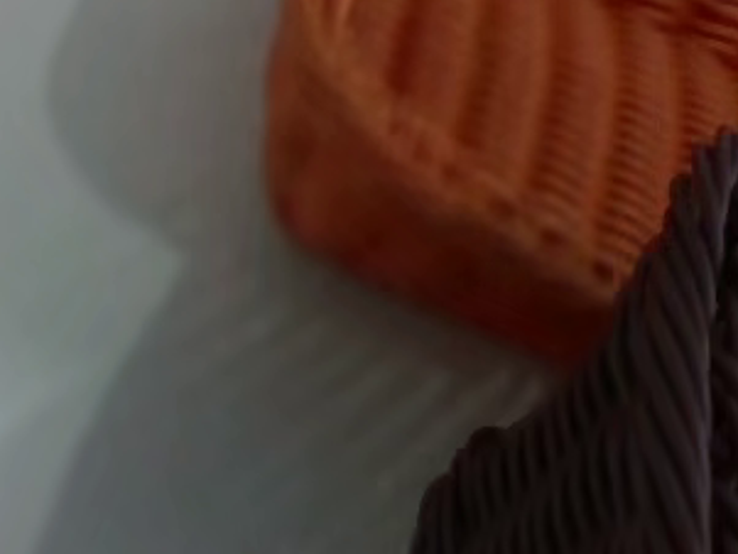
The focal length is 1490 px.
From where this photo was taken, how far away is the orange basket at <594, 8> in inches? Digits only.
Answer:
20.7
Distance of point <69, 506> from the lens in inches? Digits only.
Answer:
14.7
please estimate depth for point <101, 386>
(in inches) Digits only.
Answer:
15.4
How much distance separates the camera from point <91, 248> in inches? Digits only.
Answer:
16.1
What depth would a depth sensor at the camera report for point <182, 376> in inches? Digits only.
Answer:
15.9
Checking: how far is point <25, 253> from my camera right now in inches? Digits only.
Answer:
15.7
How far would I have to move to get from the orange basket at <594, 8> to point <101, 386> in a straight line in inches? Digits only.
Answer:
9.2
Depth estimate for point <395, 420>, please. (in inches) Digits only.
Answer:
16.8
